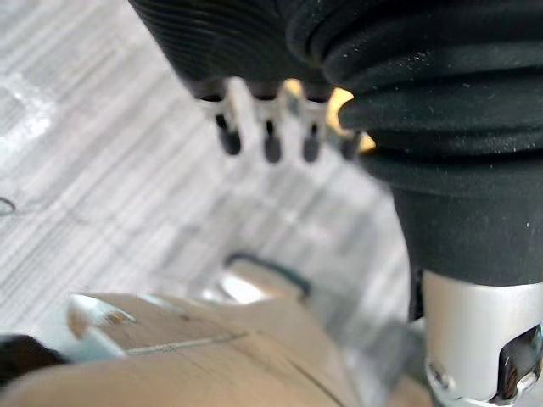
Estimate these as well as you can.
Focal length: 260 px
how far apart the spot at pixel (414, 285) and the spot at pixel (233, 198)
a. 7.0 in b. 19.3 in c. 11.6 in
b. 19.3 in
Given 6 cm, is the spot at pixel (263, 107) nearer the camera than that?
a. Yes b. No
b. No
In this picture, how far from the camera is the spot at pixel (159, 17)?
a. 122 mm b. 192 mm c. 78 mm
c. 78 mm
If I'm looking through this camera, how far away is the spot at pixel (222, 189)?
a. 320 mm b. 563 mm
b. 563 mm
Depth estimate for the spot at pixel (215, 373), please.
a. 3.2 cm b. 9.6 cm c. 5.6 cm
b. 9.6 cm
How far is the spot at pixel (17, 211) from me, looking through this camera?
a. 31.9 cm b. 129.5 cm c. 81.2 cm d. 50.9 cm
d. 50.9 cm
